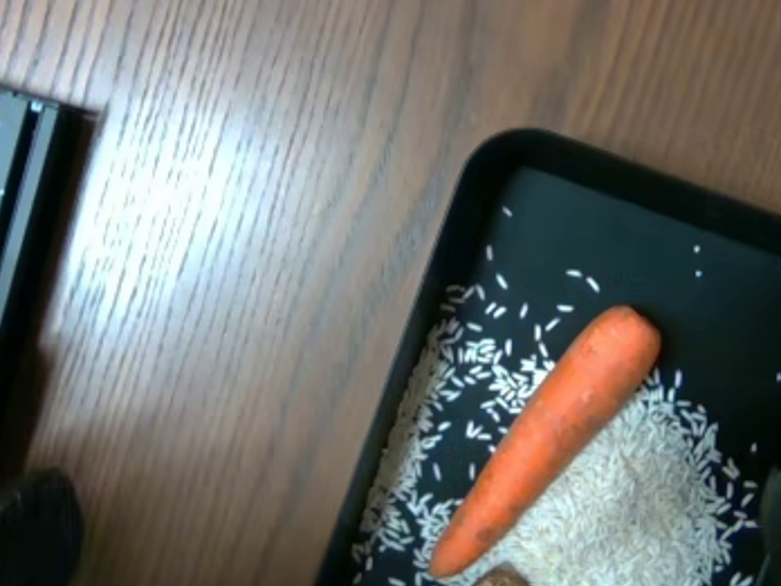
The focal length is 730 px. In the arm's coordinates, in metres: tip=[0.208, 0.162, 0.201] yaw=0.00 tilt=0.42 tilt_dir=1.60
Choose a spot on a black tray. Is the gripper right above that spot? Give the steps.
Black tray: pixel (773, 299)
Spot straight below the gripper: (427, 315)
Error right in the image: about 0.142 m
Error up in the image: about 0.007 m
Image right, in the arm's axes = (cos(yaw), sin(yaw)) = (cos(0.00), sin(0.00)) = (1.000, 0.000)
Image up, in the arm's axes = (-sin(yaw), cos(yaw)) = (0.000, 1.000)
Move = error right * image right + error up * image up = 0.142 * (1.000, 0.000) + 0.007 * (0.000, 1.000) = (0.142, 0.007) m
Goal = tip + move = (0.208, 0.162) + (0.142, 0.007) = (0.350, 0.169) m
Distance to move = sqrt(0.142^2 + 0.007^2) = 0.142 m
Lined up (within 0.02 m)? 0.142 >= 0.02, so no
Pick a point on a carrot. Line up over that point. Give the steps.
Carrot: pixel (589, 387)
Spot straight below the gripper: (427, 315)
Error right in the image: about 0.062 m
Error up in the image: about -0.025 m
Image right, in the arm's axes = (cos(yaw), sin(yaw)) = (cos(0.00), sin(0.00)) = (1.000, 0.000)
Image up, in the arm's axes = (-sin(yaw), cos(yaw)) = (0.000, 1.000)
Move = error right * image right + error up * image up = 0.062 * (1.000, 0.000) + (-0.025) * (0.000, 1.000) = (0.062, -0.025) m
Goal = tip + move = (0.208, 0.162) + (0.062, -0.025) = (0.270, 0.137) m
Distance to move = sqrt(0.062^2 + (-0.025)^2) = 0.067 m
Already lined up (within 0.02 m)? 0.067 >= 0.02, so no
